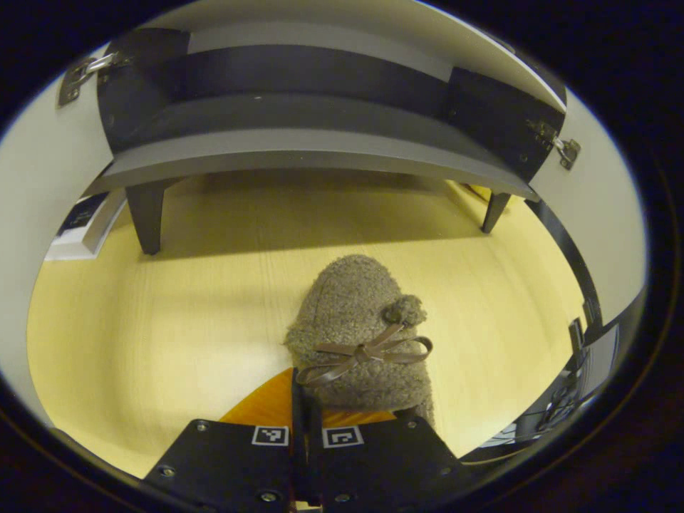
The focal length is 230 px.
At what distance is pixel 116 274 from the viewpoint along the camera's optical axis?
13.4 centimetres

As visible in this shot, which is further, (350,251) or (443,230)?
(443,230)

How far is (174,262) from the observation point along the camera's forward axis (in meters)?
0.162

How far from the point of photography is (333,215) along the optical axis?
0.783 feet

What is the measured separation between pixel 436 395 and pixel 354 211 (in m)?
0.226

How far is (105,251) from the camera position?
5.55 inches

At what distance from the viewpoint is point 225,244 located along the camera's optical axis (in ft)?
0.612

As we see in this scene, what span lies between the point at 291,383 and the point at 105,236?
0.866 ft

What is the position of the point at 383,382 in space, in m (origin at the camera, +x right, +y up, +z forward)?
(0.023, -0.068, 0.093)

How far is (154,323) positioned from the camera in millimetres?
125

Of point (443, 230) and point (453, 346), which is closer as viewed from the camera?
point (453, 346)

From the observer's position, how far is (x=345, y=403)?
0.084 metres

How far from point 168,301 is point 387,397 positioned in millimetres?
174

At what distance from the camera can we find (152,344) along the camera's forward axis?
0.114 metres

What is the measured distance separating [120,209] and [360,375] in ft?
1.053

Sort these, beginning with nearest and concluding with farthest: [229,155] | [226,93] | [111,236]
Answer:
[229,155], [111,236], [226,93]

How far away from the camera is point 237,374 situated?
125mm

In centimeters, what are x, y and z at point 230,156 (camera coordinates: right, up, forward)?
(-5.4, 5.9, 9.6)

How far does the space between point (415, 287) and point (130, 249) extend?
11.26 inches

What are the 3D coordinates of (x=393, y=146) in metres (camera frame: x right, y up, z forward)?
(0.039, 0.085, 0.138)

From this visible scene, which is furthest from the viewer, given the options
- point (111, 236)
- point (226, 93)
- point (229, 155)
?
point (226, 93)

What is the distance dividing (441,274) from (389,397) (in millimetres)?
169

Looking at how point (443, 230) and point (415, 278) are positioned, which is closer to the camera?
point (415, 278)
